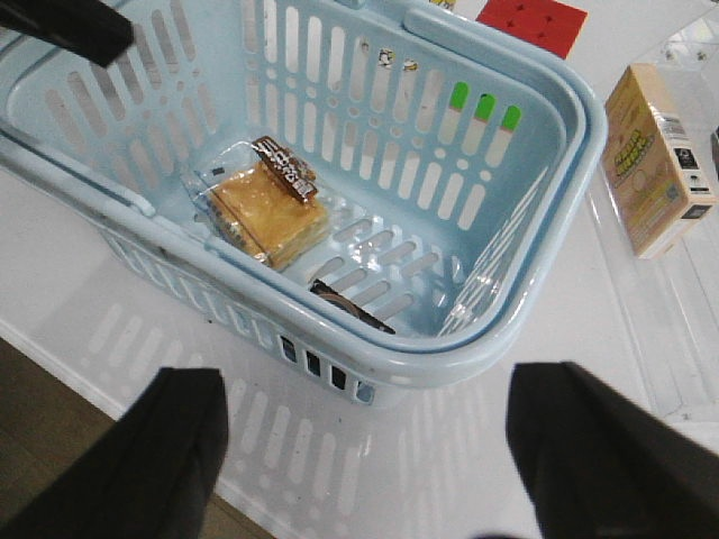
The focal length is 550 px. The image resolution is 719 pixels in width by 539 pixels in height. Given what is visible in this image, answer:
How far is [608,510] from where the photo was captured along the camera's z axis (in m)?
0.072

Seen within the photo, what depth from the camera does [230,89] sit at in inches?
18.49

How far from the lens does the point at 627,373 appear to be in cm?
43.7

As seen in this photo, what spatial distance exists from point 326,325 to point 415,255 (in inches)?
9.53

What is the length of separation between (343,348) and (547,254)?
10.8 cm

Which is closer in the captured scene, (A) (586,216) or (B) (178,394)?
(B) (178,394)

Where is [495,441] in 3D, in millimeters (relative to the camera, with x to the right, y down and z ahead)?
(101, 134, 401)

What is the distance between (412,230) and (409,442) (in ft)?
0.579

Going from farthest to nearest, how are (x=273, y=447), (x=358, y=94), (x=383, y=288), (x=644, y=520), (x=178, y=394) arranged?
(x=383, y=288) → (x=358, y=94) → (x=273, y=447) → (x=178, y=394) → (x=644, y=520)

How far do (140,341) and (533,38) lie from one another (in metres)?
0.420

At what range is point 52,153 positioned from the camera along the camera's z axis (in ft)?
0.894

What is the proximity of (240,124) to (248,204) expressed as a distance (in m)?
0.116

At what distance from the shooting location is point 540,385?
97mm

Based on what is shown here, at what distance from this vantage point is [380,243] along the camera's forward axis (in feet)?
1.547

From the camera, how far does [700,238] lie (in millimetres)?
510

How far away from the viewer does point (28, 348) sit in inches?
16.13

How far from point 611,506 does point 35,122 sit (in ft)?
1.138

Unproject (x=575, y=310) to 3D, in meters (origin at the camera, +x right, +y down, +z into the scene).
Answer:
(0.183, 0.045, 0.462)

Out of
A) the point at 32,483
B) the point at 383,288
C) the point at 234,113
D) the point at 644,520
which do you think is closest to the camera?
the point at 644,520

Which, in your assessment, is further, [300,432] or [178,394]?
[300,432]

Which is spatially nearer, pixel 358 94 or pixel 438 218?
pixel 358 94

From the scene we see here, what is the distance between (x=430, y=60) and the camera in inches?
14.27

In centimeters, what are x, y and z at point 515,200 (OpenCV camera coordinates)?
(11.0, -3.9, 38.4)
